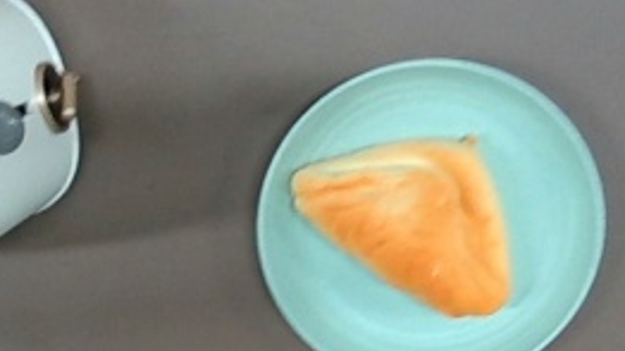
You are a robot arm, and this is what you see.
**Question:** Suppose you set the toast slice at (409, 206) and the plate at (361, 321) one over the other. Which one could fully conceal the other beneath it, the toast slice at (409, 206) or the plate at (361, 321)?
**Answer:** The plate

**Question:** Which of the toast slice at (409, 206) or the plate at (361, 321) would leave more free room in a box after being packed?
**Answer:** The toast slice

